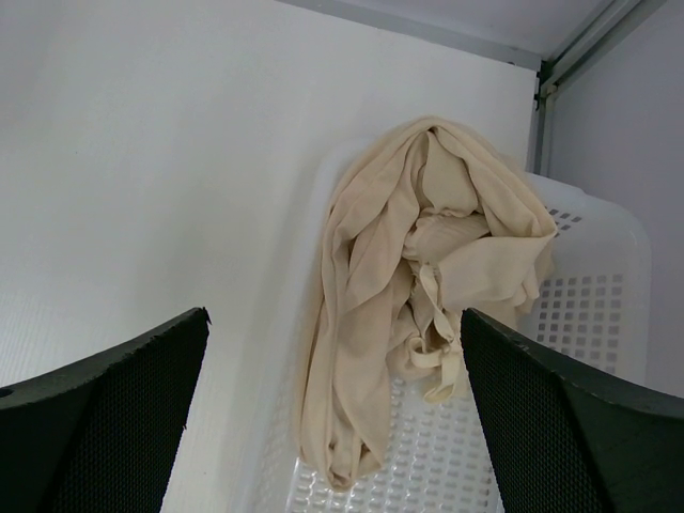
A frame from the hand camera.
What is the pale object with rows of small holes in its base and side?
A plastic basket
Measure the sideways offset of the spot at (428, 246) from the jaws. Give it in millimetres. Tell me briefly.
Best guess: 63 mm right.
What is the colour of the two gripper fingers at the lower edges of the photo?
Black
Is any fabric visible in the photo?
Yes, a crumpled piece of fabric is visible.
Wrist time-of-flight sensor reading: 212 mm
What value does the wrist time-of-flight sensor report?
The wrist time-of-flight sensor reports 212 mm.
